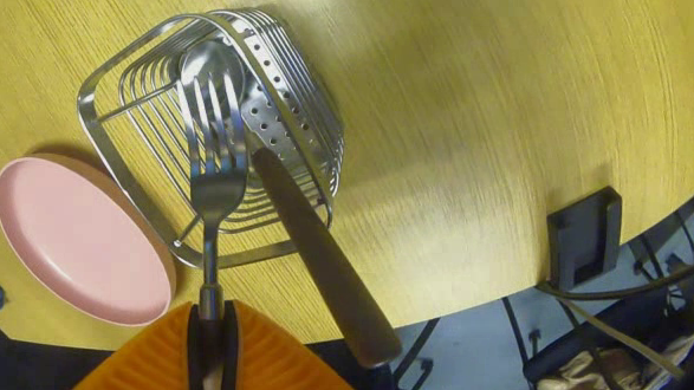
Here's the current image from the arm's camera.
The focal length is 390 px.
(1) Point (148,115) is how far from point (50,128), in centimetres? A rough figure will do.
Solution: 10
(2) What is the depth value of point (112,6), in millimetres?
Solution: 186
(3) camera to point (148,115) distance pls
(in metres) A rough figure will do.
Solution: 0.22
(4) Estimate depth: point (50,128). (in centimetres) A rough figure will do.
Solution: 24
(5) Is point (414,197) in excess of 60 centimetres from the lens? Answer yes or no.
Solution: no
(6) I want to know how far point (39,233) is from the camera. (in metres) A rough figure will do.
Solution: 0.29
